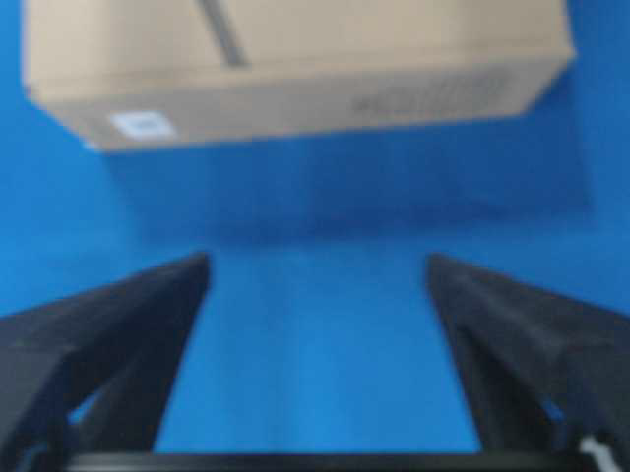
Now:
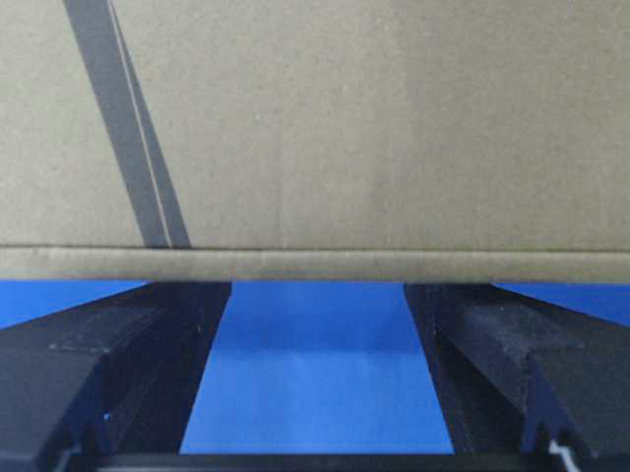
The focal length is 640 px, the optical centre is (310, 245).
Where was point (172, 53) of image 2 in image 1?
out of view
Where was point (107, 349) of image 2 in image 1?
on the gripper
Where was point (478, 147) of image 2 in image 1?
out of view
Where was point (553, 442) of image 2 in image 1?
on the gripper
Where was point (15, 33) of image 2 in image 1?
out of view
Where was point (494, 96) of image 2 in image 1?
out of view
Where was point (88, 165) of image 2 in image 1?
out of view
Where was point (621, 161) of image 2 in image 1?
out of view
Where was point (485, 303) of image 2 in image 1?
on the gripper
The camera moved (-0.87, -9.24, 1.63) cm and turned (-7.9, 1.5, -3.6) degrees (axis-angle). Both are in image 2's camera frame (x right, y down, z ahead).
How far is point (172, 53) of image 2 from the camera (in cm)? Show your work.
In image 1: out of view, so can't triangulate
Estimated depth ≈ 8.5 cm
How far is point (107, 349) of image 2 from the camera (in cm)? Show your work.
In image 1: it moves with the camera, so can't triangulate
Estimated depth ≈ 8.8 cm
